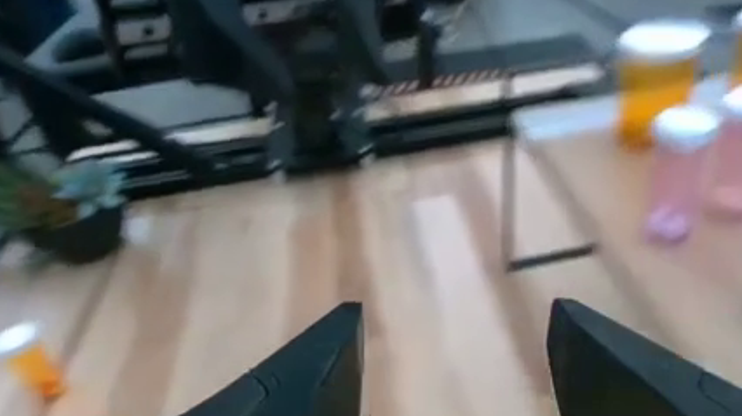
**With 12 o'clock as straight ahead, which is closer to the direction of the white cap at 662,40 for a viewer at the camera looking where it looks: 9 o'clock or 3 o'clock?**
3 o'clock

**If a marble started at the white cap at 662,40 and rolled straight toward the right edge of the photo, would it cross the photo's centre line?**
no

